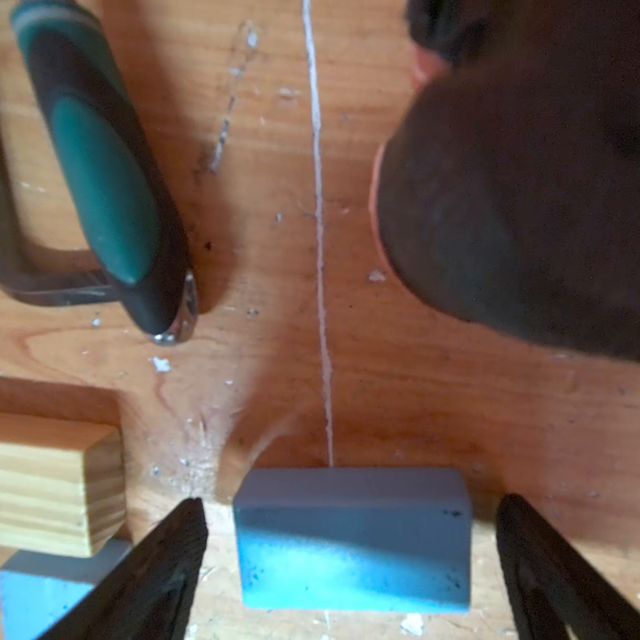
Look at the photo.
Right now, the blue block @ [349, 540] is 10 mm from the gripper tips.
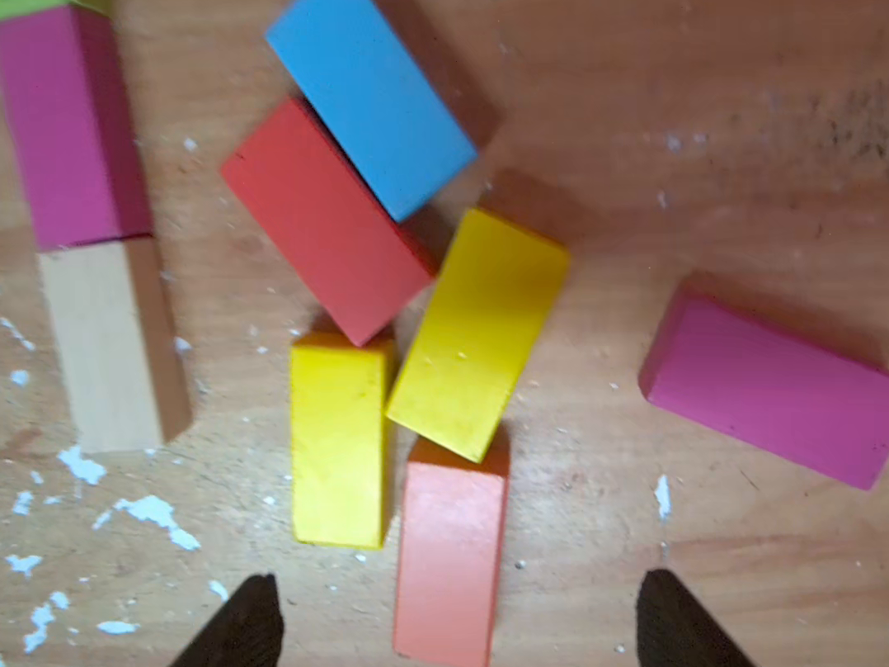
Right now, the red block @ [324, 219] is 98 mm from the gripper tips.
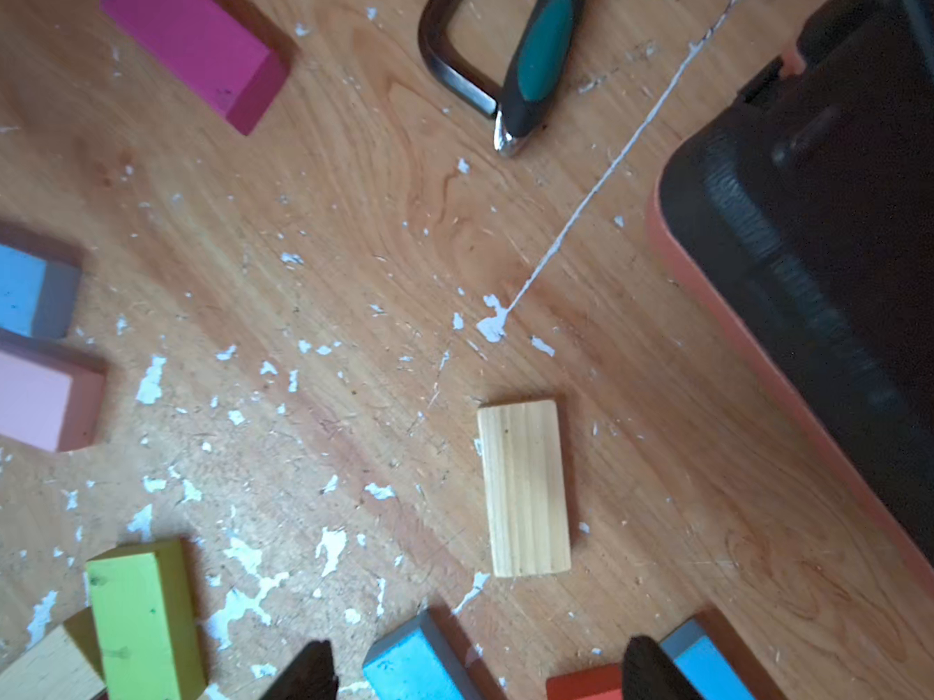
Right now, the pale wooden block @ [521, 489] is 83 mm from the gripper tips.
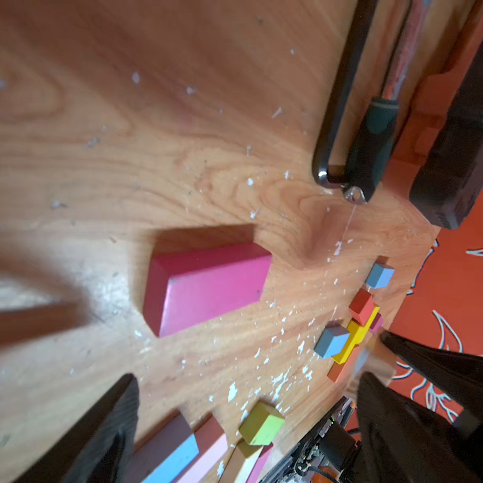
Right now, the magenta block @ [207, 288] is 38 mm from the gripper tips.
